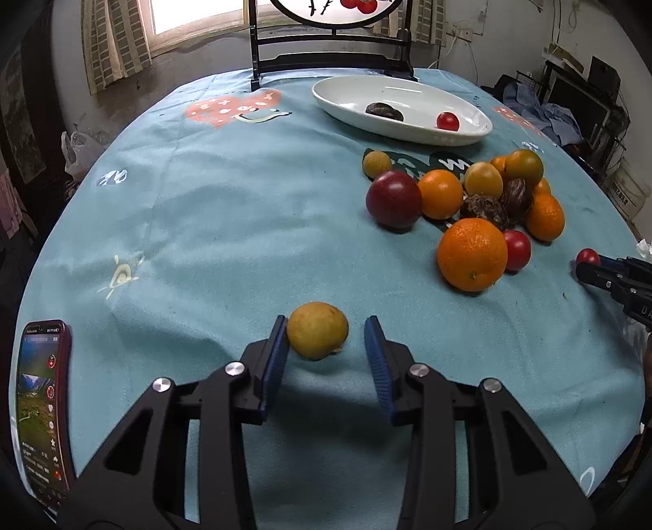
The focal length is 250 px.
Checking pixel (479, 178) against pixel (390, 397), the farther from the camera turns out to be pixel (479, 178).
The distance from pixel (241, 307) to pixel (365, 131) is 23 centimetres.
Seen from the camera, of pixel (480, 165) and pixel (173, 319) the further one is pixel (480, 165).
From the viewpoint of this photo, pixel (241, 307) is 13 centimetres away.
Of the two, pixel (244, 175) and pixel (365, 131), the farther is pixel (365, 131).
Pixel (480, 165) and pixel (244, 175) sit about 21 centimetres from each other.
